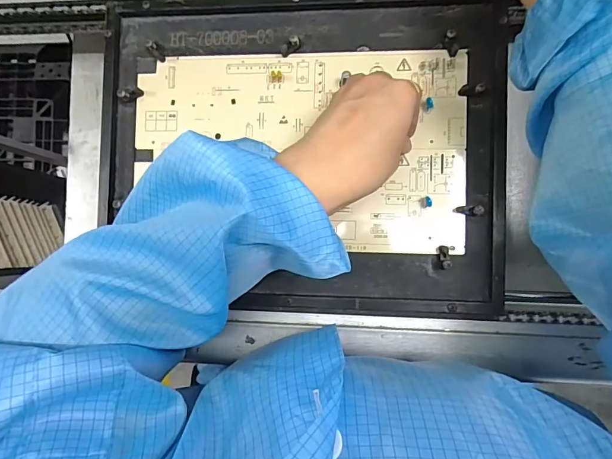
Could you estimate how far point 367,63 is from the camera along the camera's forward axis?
0.355 meters

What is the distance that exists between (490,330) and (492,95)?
0.633 feet

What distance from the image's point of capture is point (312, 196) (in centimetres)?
24.6

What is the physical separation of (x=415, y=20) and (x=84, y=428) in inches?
14.88

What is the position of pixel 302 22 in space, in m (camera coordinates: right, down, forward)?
(-0.003, -0.182, 0.360)

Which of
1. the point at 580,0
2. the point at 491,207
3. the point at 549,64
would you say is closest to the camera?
the point at 580,0

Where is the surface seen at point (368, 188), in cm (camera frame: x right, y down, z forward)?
(4.1, -2.7, 26.9)

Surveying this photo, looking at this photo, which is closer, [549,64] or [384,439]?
[384,439]

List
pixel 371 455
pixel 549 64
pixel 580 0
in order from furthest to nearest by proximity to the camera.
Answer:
pixel 549 64
pixel 580 0
pixel 371 455

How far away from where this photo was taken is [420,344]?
0.337 meters

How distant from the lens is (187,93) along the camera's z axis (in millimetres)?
368

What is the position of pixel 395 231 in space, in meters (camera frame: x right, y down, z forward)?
(0.076, 0.002, 0.352)

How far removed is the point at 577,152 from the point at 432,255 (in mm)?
133

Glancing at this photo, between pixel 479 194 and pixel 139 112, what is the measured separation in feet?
1.012

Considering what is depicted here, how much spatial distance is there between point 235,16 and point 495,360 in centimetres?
36.9

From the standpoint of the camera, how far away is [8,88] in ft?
3.233

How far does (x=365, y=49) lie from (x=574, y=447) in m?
0.314

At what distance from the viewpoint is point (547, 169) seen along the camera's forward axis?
280 millimetres

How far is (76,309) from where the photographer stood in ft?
0.743

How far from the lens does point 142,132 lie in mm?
371

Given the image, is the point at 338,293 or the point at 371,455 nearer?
the point at 371,455

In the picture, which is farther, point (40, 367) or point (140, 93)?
point (140, 93)

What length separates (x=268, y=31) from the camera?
0.361 metres
